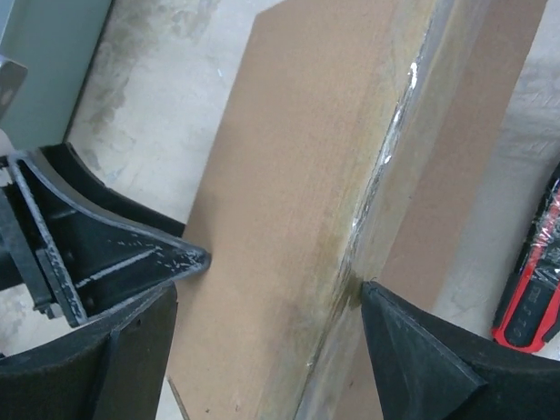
> Of the two, the spot at (345,317) and the box seen at (307,171), which is closest to the camera?
The spot at (345,317).
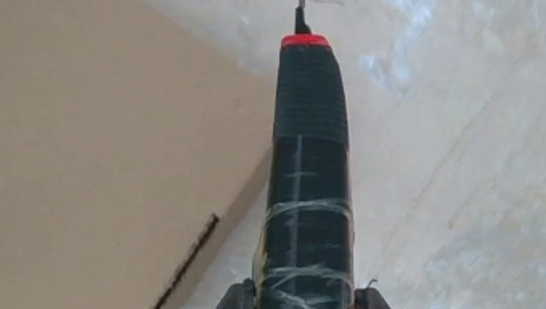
> Of the two, the spot at (413,189) and the spot at (315,156), which is closest to the camera?
The spot at (315,156).
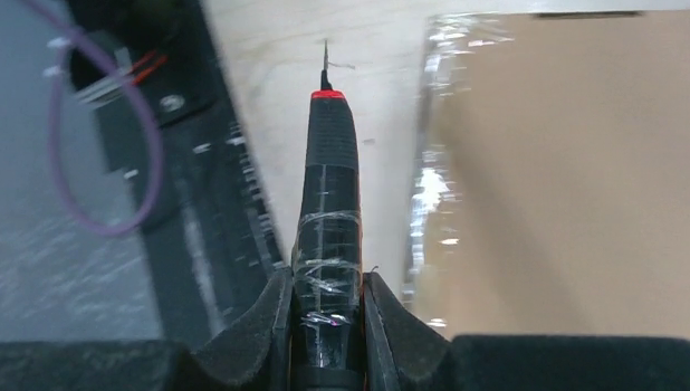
> Of the two, the black pen-like cutter seen at (328,181) and the spot at (653,54), which is closest to the camera?
The black pen-like cutter seen at (328,181).
